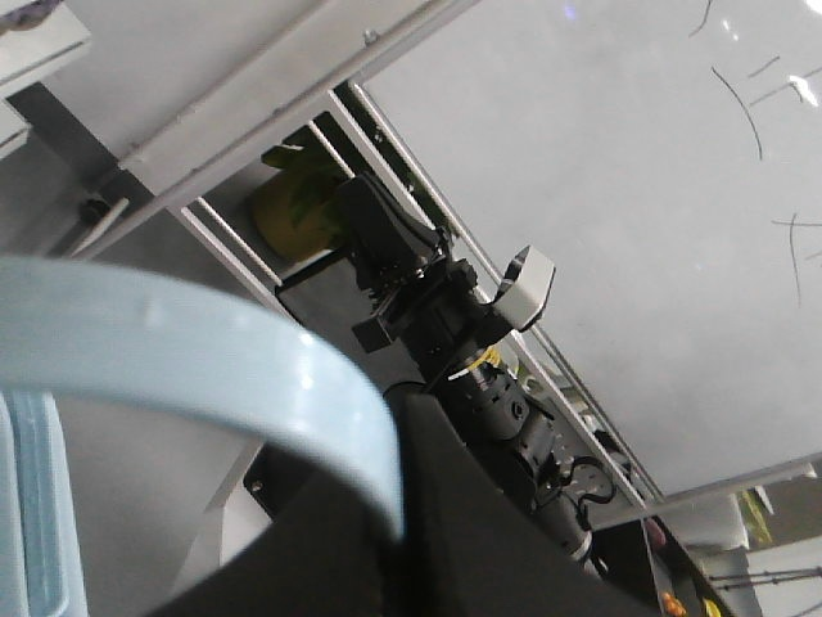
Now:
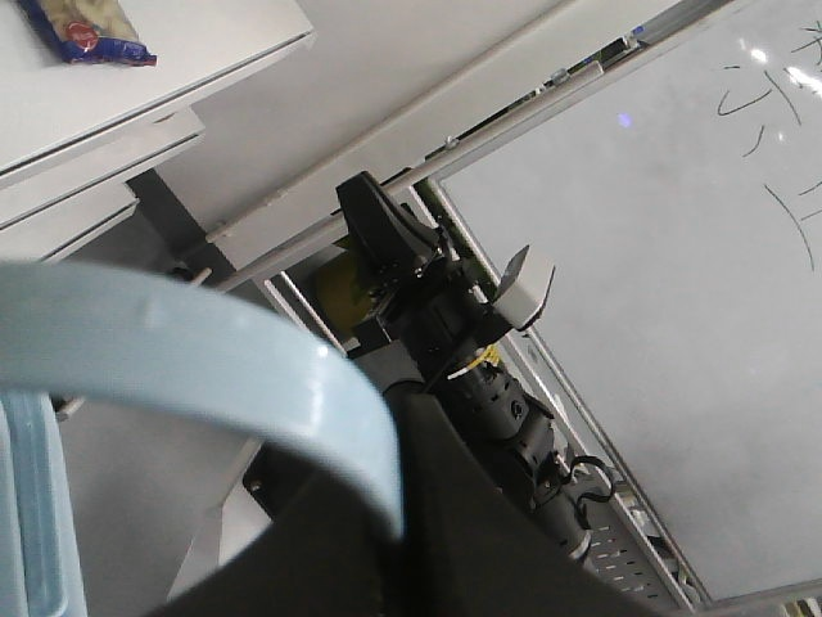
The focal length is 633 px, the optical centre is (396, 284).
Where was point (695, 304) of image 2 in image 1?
[640, 202]
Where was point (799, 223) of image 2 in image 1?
[748, 109]
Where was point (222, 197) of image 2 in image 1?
[129, 116]
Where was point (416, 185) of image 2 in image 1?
[337, 90]
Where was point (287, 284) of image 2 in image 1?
[206, 211]
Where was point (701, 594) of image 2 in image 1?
[653, 491]
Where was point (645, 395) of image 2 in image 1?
[591, 300]
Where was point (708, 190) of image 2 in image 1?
[653, 76]
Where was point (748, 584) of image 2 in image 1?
[696, 475]
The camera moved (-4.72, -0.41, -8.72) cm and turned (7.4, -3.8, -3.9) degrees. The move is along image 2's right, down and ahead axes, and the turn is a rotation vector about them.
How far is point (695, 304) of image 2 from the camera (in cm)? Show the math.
Match in image 1: (640, 202)
Lens distortion: small
With the camera's turn undone = (640, 202) rotated by (-7.4, 3.8, 3.9) degrees = (690, 302)
Parallax in x = 690 - 695 = -5 px, too small to triangulate
Estimated depth ≈ 112.5 cm
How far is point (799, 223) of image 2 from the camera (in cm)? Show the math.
Match in image 1: (748, 109)
Lens distortion: small
With the camera's turn undone = (748, 109) rotated by (-7.4, 3.8, 3.9) degrees = (804, 215)
Parallax in y = 215 - 223 = -8 px, too small to triangulate
Estimated depth ≈ 102.6 cm
